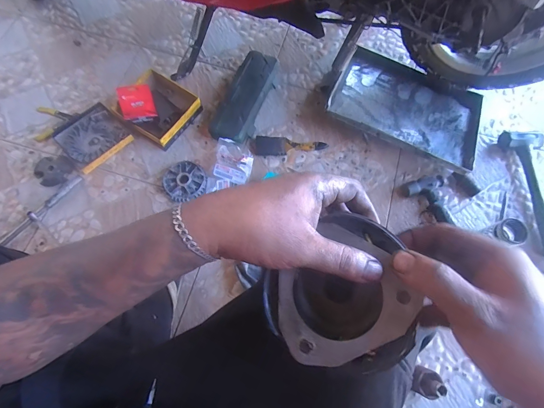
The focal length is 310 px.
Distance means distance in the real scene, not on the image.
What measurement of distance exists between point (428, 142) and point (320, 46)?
16.99 inches

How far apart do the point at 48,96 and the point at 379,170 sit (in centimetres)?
92.5

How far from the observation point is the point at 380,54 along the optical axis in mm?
957

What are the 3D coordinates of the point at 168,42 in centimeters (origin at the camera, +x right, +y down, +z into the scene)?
(-30.5, -47.5, 92.6)

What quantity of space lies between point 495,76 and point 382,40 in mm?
333

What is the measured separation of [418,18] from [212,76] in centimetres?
54.0

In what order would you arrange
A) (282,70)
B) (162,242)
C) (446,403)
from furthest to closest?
(282,70)
(446,403)
(162,242)

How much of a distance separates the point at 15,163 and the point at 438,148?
107.2cm

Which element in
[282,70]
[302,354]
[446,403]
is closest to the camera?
[302,354]

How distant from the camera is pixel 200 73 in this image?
2.978 feet

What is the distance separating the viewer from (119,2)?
1004 mm

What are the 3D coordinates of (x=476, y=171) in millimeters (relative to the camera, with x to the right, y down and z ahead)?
(542, -86, 832)

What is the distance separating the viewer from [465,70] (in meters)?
0.807

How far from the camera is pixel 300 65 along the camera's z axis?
929 mm

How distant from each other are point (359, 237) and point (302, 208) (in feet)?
0.174

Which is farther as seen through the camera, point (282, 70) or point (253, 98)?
point (282, 70)

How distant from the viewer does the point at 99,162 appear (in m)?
0.793

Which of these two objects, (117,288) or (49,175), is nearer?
(117,288)

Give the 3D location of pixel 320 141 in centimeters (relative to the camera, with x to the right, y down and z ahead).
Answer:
(13.2, -17.0, 84.9)

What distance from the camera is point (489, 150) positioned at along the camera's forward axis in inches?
34.10

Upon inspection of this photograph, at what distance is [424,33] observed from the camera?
2.324 ft

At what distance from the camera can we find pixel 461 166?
0.787 m

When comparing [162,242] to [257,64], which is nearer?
[162,242]
